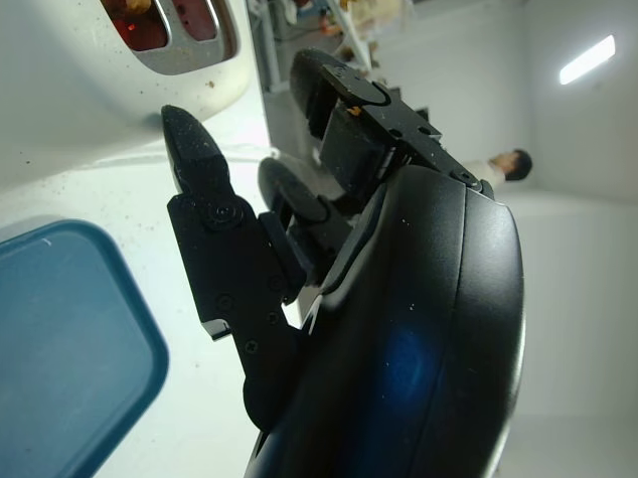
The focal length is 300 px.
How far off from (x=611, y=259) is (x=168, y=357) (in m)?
3.388

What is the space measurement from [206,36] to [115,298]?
0.208 m

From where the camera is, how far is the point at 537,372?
2825mm

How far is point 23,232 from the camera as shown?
0.614ft

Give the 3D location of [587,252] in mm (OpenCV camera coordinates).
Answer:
(2230, 108, 2566)

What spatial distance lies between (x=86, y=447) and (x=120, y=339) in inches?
2.95

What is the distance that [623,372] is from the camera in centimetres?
260.9

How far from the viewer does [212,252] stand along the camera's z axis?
0.074 metres

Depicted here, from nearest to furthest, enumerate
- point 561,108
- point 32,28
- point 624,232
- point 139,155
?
point 32,28, point 139,155, point 624,232, point 561,108

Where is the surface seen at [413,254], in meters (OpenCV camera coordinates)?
(0.019, 0.003, 0.062)

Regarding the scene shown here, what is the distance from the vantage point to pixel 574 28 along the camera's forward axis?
2.649 metres

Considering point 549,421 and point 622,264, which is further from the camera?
point 549,421

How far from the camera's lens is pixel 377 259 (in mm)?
62

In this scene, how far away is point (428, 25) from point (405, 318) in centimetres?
397.4

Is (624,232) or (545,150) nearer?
(624,232)

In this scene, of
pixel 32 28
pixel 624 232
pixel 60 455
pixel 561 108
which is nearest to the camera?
pixel 32 28

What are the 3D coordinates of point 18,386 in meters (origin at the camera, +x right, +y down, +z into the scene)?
(-0.185, 0.091, 0.174)

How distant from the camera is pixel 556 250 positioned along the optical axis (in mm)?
2634

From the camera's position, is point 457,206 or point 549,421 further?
point 549,421

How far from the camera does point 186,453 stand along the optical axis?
0.981 feet

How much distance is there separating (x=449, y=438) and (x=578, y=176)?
364.1 cm

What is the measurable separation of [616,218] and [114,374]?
3.421 meters

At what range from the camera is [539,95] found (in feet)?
9.780
